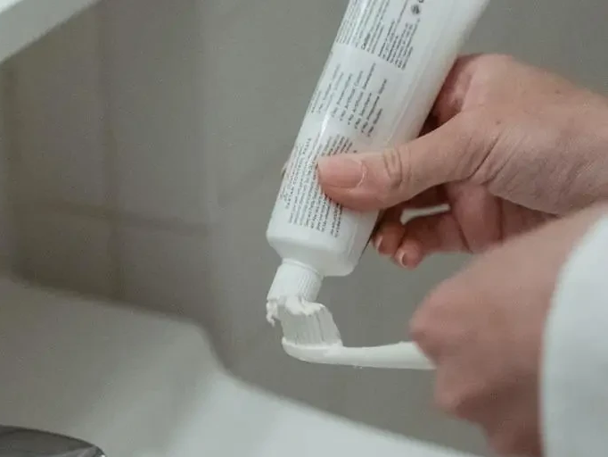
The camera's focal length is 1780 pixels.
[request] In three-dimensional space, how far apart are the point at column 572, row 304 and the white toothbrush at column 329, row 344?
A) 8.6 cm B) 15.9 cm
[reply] B
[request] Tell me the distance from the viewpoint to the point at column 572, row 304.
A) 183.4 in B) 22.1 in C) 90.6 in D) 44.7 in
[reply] B
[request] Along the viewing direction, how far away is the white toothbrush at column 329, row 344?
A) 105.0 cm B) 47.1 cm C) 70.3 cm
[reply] C
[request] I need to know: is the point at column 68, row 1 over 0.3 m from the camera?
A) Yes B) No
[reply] A
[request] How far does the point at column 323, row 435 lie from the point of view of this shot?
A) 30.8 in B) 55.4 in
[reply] A
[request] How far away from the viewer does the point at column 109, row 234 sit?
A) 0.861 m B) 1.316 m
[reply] A
